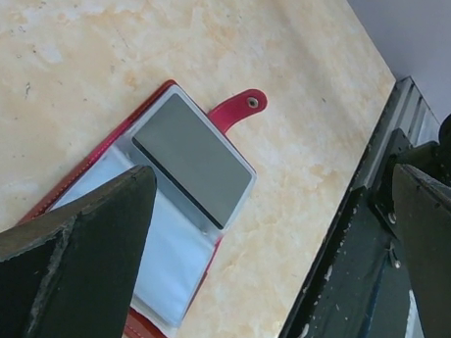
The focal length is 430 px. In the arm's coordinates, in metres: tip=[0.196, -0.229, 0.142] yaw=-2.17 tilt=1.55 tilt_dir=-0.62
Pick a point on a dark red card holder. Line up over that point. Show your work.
Dark red card holder: at (245, 104)
Spot straight below the gripper: (97, 269)
Error right in the image ≈ 0.071 m
Error up in the image ≈ 0.141 m
Image right, in the arm's axes = (cos(yaw), sin(yaw)) = (cos(-2.17), sin(-2.17)) = (-0.564, -0.826)
Image up, in the arm's axes = (-sin(yaw), cos(yaw)) = (0.826, -0.564)
Move = error right * image right + error up * image up = 0.071 * (-0.564, -0.826) + 0.141 * (0.826, -0.564) = (0.076, -0.138) m
Target = tip + move = (0.196, -0.229) + (0.076, -0.138) = (0.272, -0.367) m
Distance to move = sqrt(0.076^2 + (-0.138)^2) = 0.158 m
Lined up already (within 0.02 m)? 0.158 >= 0.02, so no
